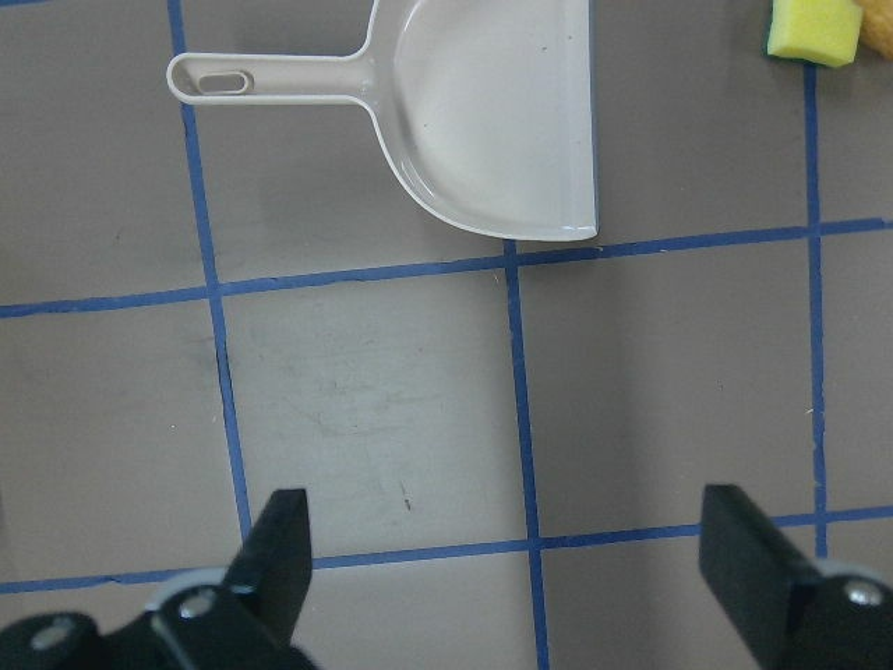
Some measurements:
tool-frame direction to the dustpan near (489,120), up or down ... up
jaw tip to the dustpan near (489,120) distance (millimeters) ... 394
